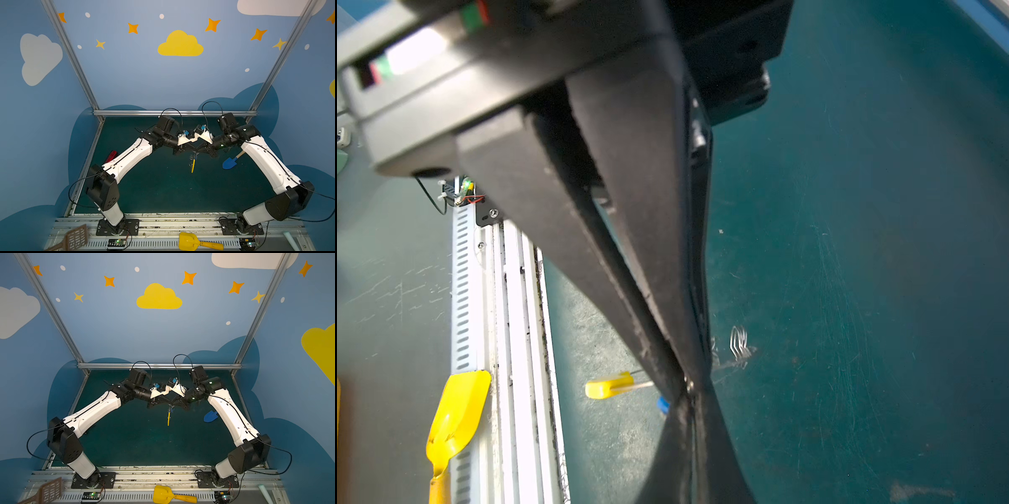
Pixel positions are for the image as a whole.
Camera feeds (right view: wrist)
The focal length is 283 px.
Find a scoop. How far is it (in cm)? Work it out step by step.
Pixel: (456, 419)
Endpoints: (431, 428), (470, 441)
Apparent size = √((470 - 431)² + (441 - 428)²) = 41 px
Physical size ≈ 4.9 cm
Distance = focal length × physical size / apparent size = 283 × 4.9 / 41 = 33.8 cm
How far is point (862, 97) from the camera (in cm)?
40.8
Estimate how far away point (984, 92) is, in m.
0.378
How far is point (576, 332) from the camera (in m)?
0.371
